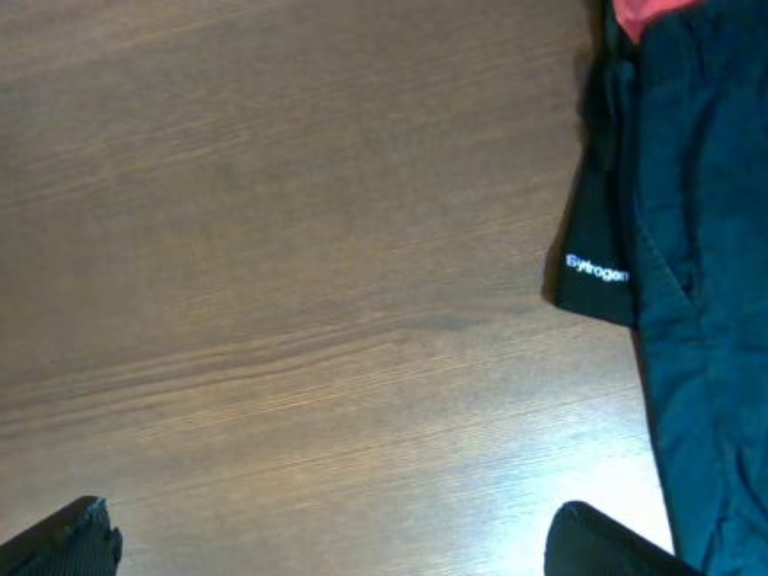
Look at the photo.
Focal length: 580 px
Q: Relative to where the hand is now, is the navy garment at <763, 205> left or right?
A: right
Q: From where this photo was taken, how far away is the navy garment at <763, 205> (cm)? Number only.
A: 38.4
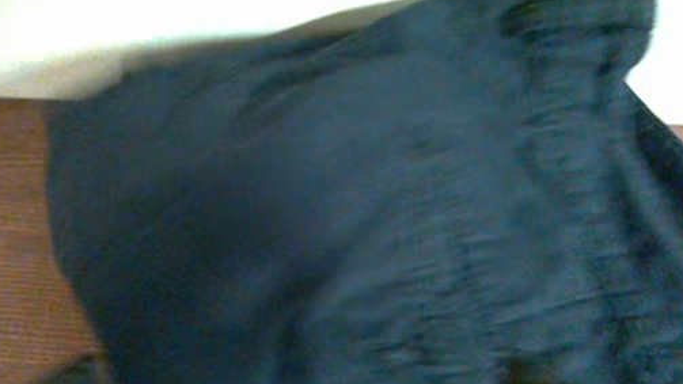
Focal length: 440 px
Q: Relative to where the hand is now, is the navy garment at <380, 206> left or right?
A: right
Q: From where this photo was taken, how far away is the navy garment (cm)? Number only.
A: 24.3
